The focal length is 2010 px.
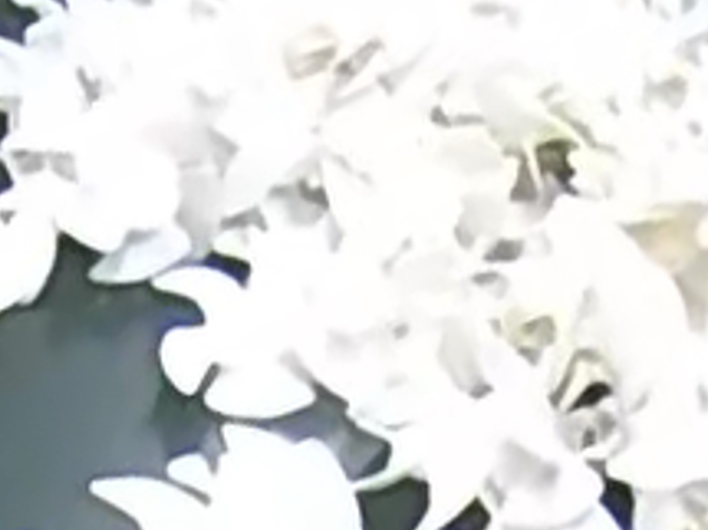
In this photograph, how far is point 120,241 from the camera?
473mm

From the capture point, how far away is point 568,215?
0.434 m

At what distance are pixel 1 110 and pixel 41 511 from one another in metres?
0.142

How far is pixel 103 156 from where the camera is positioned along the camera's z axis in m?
0.477

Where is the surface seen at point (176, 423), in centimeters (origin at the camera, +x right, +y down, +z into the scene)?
(-3.9, 3.4, 43.7)

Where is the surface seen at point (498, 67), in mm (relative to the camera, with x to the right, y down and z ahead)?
(34, -46, 476)

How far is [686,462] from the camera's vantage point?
0.409 metres

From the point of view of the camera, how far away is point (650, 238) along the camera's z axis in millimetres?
441

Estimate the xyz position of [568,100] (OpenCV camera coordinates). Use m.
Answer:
(0.049, -0.038, 0.473)

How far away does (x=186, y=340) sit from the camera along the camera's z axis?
1.467ft

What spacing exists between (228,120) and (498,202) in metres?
0.065

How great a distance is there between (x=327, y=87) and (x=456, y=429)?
97 millimetres

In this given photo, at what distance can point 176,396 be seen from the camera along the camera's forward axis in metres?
0.439

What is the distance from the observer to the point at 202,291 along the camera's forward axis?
0.455m

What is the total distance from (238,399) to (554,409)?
0.070m

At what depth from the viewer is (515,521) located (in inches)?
16.09
